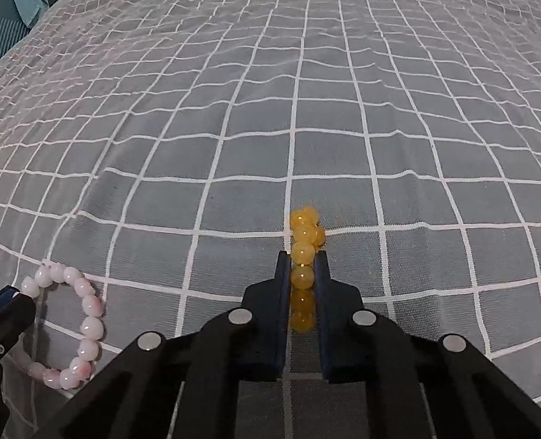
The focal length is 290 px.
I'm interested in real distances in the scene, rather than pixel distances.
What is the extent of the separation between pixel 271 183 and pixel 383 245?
0.235 ft

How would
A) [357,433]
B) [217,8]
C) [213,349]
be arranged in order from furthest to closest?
[217,8] > [357,433] > [213,349]

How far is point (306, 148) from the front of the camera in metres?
0.179

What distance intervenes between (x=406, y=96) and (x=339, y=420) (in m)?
0.235

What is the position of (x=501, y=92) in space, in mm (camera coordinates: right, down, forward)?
(236, -127, 209)

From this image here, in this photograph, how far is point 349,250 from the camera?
140mm

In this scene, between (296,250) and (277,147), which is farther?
(277,147)

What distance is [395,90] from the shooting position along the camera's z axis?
0.702ft

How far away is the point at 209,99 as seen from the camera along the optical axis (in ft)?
0.726

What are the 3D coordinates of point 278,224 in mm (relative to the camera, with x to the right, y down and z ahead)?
(4, 3, 153)

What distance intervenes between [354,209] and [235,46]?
244 millimetres

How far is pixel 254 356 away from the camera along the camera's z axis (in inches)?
2.82

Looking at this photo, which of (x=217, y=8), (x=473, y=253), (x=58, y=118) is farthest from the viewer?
(x=217, y=8)

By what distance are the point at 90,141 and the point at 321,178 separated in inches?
7.59

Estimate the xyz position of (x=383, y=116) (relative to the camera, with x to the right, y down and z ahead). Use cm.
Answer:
(8.2, -7.4, 19.1)

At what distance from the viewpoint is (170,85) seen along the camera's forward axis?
0.805 feet

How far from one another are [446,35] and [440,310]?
0.375 meters

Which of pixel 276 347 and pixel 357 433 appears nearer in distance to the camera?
pixel 276 347

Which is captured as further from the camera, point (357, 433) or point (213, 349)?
point (357, 433)

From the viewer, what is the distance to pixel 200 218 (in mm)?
159

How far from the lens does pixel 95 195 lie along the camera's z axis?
0.568 feet

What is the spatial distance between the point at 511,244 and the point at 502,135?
108 mm

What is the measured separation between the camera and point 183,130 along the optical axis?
201mm
